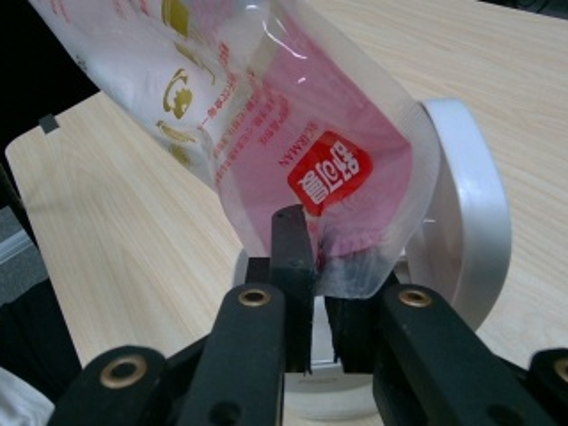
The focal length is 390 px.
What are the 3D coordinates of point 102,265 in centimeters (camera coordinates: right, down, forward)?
(-16.6, 4.8, 35.0)

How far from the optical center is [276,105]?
3.87 inches

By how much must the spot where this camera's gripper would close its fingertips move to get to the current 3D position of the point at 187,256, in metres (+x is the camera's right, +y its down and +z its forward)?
(-0.092, 0.032, 0.224)

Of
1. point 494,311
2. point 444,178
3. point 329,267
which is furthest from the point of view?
point 494,311

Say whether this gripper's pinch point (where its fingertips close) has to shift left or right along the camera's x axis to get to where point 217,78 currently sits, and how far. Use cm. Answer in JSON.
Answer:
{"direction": "left", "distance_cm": 2.7}

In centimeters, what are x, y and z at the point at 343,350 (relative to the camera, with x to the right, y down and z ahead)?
(1.2, 2.8, 7.9)

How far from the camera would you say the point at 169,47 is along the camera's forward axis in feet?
0.392

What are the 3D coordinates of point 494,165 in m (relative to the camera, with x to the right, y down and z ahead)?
(0.057, -0.013, 0.104)

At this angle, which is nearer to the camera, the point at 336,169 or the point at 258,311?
the point at 258,311

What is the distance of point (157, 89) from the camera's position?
13.3 centimetres

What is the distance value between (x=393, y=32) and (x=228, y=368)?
0.527m

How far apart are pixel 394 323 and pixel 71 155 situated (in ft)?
1.642

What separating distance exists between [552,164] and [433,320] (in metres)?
0.327

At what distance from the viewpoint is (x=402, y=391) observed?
0.068m

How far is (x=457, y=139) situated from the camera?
0.112 m

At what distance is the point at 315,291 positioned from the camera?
7.7 centimetres

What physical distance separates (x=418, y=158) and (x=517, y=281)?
9.08 inches

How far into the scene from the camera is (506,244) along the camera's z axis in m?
0.101

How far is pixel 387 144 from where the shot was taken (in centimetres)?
8.8

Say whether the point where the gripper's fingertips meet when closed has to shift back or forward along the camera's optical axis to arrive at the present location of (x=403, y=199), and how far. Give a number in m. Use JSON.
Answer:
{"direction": "back", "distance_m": 0.029}

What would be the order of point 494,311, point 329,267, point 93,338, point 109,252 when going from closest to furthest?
point 329,267 < point 494,311 < point 93,338 < point 109,252

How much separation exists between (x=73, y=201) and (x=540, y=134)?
0.465 metres

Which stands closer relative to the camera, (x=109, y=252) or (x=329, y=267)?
(x=329, y=267)

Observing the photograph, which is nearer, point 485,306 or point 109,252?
point 485,306

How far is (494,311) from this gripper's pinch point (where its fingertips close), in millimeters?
203

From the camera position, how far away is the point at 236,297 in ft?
0.227

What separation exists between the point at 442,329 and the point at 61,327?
44.1 centimetres
